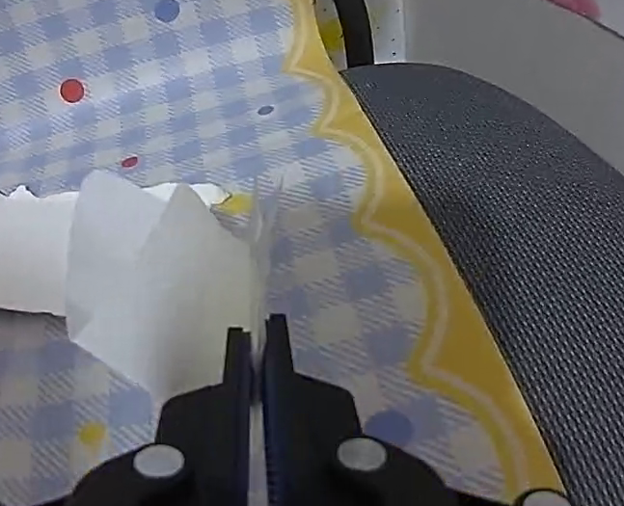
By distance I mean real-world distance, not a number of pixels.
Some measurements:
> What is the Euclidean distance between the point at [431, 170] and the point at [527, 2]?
That's roughly 34.4 centimeters.
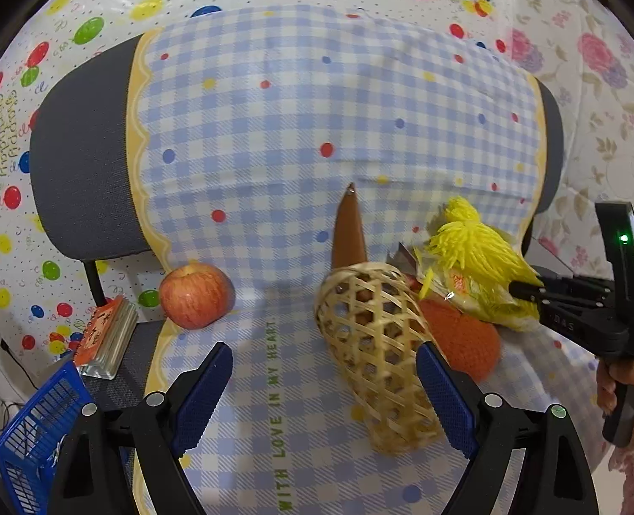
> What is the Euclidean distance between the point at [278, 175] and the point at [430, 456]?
That's roughly 27.9 centimeters.
